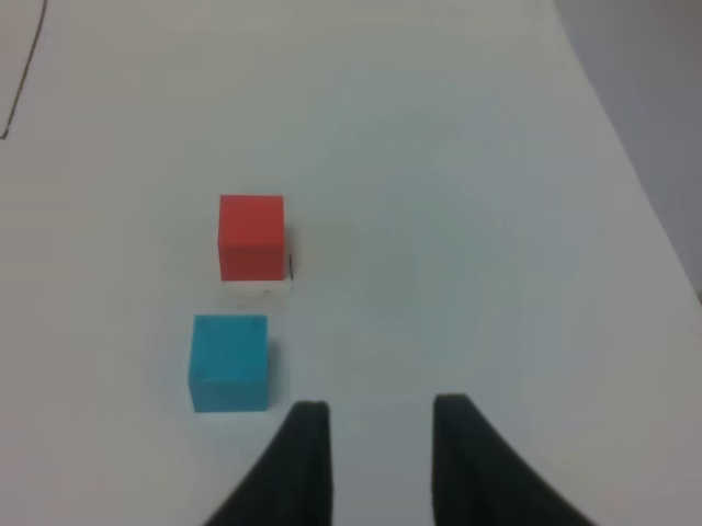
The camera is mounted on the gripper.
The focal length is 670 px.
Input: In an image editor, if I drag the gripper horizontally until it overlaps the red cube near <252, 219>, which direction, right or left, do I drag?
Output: left
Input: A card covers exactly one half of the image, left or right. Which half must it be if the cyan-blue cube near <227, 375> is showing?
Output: right
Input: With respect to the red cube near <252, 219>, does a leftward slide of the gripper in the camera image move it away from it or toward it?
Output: toward it
